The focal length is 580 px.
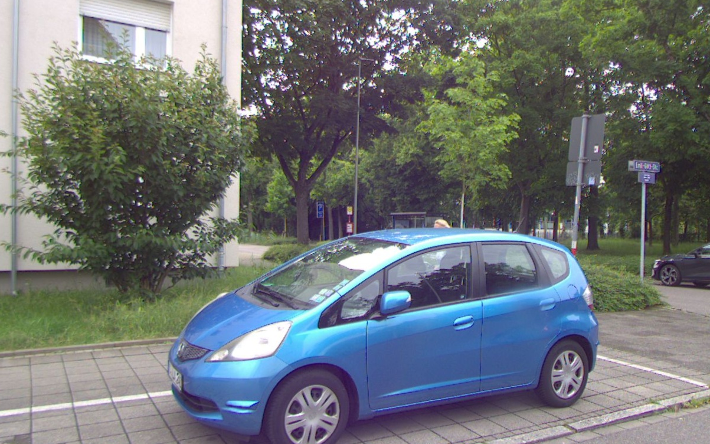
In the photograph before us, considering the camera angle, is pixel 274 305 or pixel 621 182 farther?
pixel 621 182

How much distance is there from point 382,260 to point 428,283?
1.09m

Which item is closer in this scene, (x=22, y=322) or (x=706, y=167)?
(x=22, y=322)

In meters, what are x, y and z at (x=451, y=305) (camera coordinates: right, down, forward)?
(0.76, 0.63, 4.54)

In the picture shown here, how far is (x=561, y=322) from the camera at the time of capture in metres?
5.08

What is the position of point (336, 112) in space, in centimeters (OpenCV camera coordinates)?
(-75, -437, 2421)

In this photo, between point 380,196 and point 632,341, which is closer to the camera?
point 632,341

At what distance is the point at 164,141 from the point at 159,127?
92 cm

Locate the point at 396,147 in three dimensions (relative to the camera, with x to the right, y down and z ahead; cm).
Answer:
(309, -526, 4252)

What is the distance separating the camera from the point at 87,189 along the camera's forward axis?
27.7 feet

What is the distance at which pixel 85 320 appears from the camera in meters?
7.43

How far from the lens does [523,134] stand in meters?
29.5

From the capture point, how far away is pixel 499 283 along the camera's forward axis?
18.6 ft

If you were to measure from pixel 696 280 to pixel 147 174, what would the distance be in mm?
15238

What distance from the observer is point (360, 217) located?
234 ft

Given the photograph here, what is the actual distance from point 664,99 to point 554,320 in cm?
1736

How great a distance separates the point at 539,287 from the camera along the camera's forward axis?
5.05 m

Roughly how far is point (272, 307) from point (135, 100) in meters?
4.76

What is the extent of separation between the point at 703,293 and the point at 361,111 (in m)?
15.5

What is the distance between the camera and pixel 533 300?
194 inches

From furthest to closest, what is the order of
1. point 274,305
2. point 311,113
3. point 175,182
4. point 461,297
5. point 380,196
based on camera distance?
point 380,196
point 311,113
point 175,182
point 461,297
point 274,305

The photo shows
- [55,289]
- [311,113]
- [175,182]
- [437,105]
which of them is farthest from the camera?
[311,113]

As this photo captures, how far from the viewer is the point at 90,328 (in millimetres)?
7238
